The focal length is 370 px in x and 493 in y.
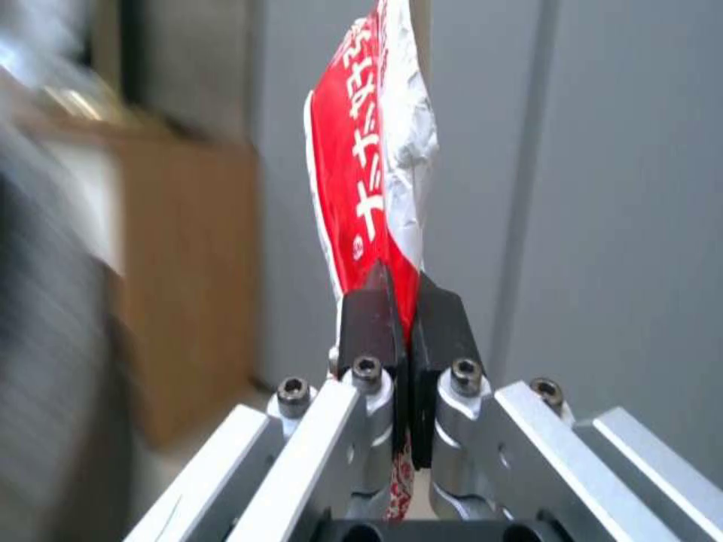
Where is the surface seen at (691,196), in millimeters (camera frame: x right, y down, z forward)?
(421, -72, 462)

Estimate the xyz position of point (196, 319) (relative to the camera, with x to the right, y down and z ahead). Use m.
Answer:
(-0.307, 0.068, 0.677)

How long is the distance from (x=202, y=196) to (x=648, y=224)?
2.269ft

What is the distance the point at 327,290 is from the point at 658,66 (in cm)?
57.8

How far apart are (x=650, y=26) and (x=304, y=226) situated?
582 mm

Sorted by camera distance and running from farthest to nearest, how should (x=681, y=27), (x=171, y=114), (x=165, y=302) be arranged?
1. (x=171, y=114)
2. (x=165, y=302)
3. (x=681, y=27)

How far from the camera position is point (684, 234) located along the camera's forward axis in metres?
0.471

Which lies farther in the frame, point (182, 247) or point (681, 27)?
point (182, 247)

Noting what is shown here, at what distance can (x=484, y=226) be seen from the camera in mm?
587

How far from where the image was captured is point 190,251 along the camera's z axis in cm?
64.4

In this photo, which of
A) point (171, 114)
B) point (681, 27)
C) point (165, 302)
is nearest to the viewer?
point (681, 27)

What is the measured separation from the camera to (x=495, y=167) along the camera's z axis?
22.23 inches

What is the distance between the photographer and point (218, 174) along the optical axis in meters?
0.677

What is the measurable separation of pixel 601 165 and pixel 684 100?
3.93 inches

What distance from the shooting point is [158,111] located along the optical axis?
88.2cm

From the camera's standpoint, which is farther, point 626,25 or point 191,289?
point 191,289

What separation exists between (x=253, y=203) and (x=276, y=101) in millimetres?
164

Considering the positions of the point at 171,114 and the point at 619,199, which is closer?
the point at 619,199

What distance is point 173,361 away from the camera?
25.37 inches

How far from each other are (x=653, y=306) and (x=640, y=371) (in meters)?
0.074

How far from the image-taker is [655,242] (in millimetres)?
487

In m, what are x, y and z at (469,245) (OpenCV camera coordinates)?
(0.177, -0.031, 0.602)

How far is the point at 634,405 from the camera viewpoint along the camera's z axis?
52.8 centimetres
